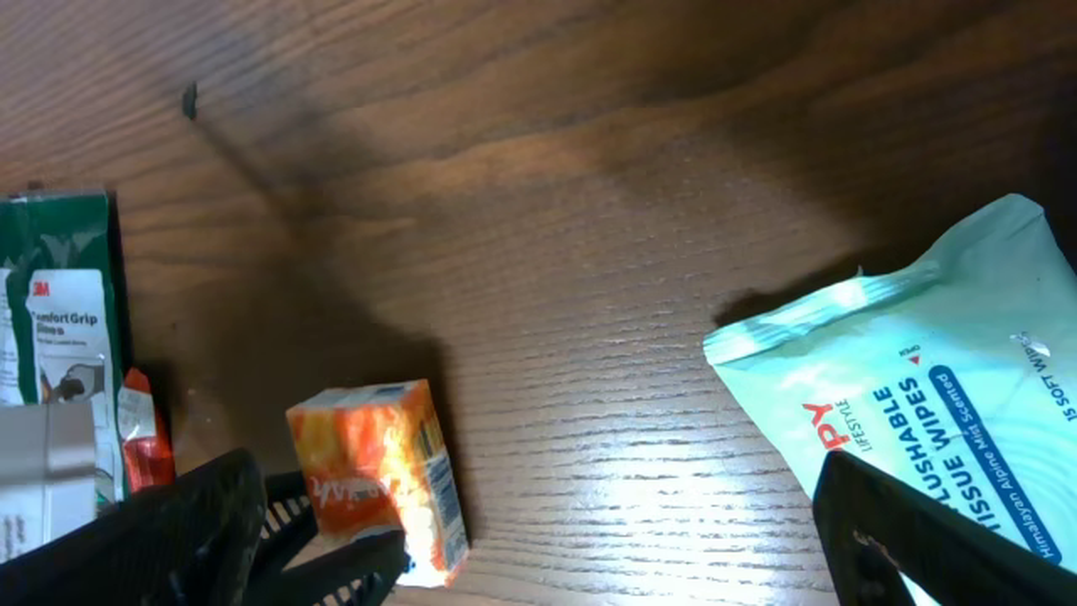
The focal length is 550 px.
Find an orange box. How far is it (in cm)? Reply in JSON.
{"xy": [367, 443], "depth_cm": 19.8}
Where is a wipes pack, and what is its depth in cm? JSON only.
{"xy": [906, 369], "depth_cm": 13.4}
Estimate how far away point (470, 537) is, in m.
0.220
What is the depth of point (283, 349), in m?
0.251
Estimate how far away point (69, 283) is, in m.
0.295
